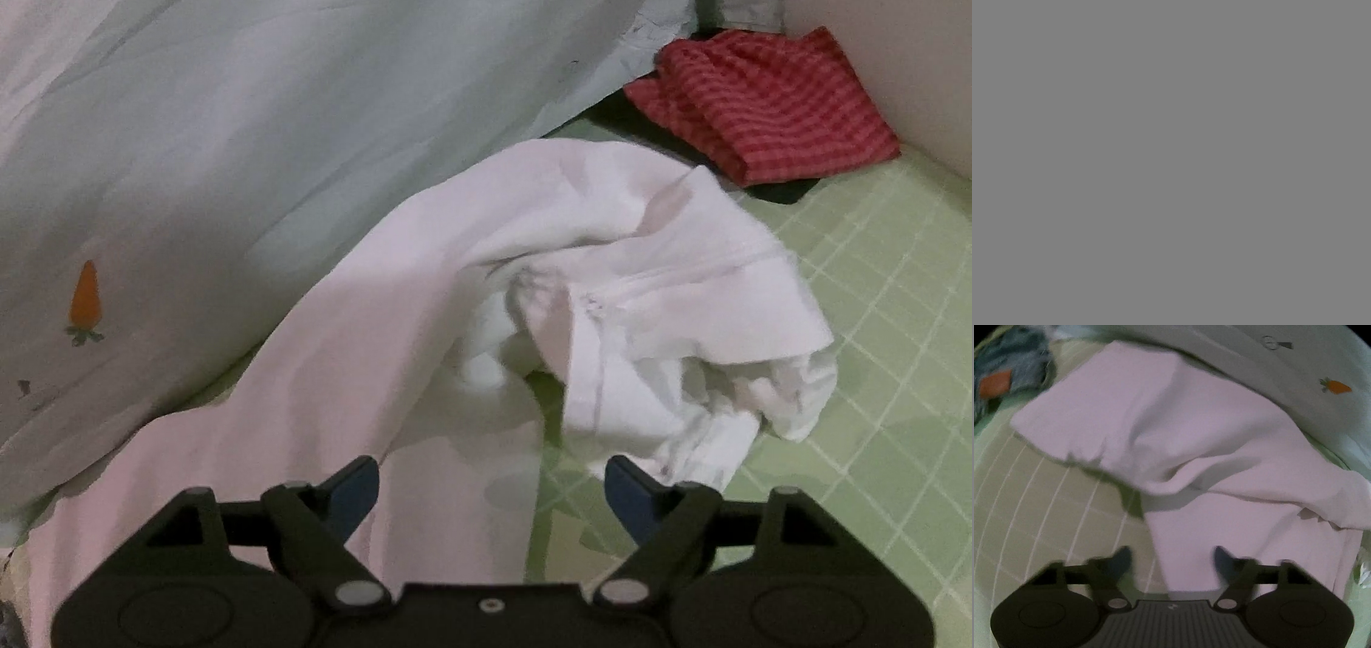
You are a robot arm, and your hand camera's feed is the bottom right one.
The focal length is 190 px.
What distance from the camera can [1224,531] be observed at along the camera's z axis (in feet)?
0.607

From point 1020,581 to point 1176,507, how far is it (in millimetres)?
176

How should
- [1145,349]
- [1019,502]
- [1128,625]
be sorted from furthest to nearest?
[1145,349] → [1019,502] → [1128,625]

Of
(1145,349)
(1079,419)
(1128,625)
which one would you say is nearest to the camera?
(1128,625)

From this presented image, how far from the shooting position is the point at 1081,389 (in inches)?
8.64

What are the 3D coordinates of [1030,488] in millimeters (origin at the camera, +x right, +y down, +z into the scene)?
(-151, -19, 157)

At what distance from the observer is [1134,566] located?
0.164m

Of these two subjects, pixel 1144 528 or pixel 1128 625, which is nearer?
pixel 1128 625

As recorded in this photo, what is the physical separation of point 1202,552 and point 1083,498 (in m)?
0.128

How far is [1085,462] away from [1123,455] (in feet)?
0.140

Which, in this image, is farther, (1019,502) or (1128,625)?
(1019,502)

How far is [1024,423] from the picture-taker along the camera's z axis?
177 mm

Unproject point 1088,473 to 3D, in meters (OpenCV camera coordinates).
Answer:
(-0.088, -0.035, 0.182)

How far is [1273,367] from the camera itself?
0.813 feet

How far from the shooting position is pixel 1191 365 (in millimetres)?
304

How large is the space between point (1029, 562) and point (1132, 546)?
0.345ft

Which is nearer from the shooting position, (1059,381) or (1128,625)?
(1128,625)

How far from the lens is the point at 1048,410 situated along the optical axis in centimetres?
19.2

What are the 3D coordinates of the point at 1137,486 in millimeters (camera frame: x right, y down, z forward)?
(-36, -20, 188)

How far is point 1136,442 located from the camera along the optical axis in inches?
8.14

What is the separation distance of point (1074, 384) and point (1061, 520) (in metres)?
0.217

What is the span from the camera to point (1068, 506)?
0.164 m

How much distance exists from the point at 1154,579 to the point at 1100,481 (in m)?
0.109
